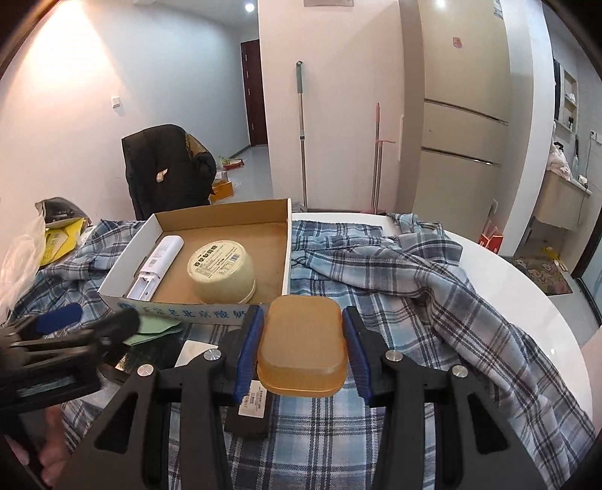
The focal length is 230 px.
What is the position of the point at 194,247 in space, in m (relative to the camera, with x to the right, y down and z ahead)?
(-0.157, -0.006, 0.319)

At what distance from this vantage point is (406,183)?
1.263 meters

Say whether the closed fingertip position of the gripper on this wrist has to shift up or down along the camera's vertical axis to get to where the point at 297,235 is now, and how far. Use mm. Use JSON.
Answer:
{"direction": "up", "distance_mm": 59}

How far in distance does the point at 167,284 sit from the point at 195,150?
50.83 inches

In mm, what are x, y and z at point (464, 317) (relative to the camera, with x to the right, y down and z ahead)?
(151, 60, 167)

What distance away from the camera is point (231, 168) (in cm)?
300.0

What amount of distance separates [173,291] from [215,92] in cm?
349.3

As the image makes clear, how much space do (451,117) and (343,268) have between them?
1.068m

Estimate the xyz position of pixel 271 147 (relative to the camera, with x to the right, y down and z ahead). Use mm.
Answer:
(-203, -743, 1538)

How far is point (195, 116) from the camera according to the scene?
232.8cm

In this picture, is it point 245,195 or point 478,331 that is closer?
point 478,331

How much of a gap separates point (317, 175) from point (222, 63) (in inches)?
112.17

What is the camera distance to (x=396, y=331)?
0.661 feet

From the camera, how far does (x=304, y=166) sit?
1.549 m

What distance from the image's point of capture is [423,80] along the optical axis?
2.419 feet

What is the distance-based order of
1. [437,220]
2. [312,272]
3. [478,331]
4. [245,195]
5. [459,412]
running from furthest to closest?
[245,195], [437,220], [312,272], [478,331], [459,412]

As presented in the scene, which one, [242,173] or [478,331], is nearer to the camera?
[478,331]

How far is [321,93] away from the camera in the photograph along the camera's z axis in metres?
1.245

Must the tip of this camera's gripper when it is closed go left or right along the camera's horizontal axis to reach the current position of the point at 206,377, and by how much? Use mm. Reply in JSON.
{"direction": "left", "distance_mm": 32}

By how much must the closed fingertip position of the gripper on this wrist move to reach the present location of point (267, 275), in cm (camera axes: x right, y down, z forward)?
(-3.9, -0.9, 14.1)

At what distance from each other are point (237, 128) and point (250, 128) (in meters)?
0.488

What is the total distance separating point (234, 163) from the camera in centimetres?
298.3

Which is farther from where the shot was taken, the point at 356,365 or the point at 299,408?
the point at 299,408

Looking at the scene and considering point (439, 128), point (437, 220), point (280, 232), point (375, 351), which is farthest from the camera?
point (437, 220)

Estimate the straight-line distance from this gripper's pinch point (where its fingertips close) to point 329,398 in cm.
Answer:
8.9

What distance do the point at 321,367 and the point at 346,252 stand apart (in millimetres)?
204

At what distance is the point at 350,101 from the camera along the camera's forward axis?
124.5 centimetres
